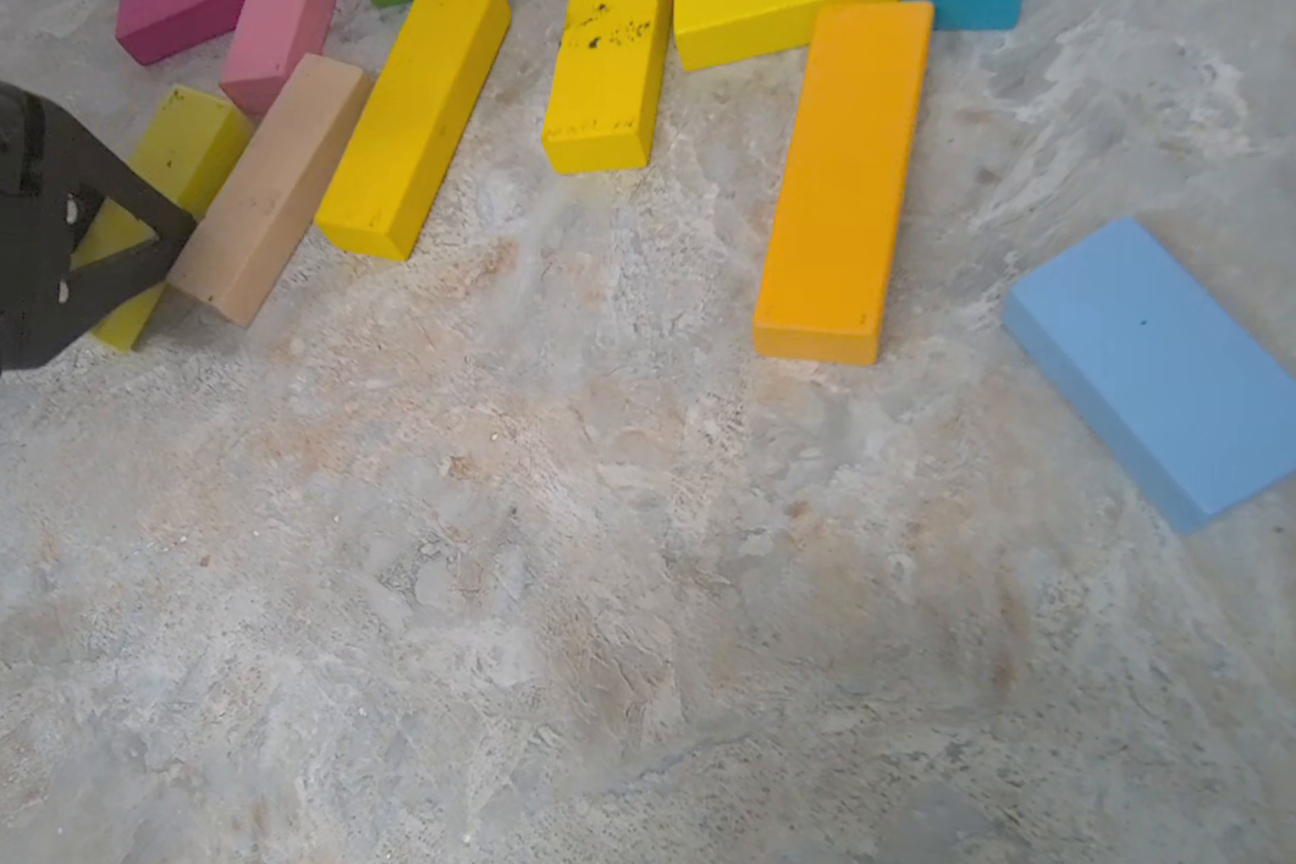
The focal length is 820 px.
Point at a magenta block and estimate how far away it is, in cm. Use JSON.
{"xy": [180, 6], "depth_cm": 32.6}
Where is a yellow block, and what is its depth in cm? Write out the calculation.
Pixel: (815, 312)
Endpoints: (812, 359), (871, 5)
Size in the image = √((871 − 812)² + (359 − 5)²) = 359 px
Actual size ≈ 9.2 cm
Distance = focal length × actual size ÷ size in the image = 820 × 9.2 ÷ 359 = 21.0 cm
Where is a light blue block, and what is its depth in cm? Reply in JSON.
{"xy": [1206, 418], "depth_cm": 16.4}
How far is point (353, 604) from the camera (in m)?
0.234
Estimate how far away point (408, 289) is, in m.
0.261
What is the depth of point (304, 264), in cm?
28.0
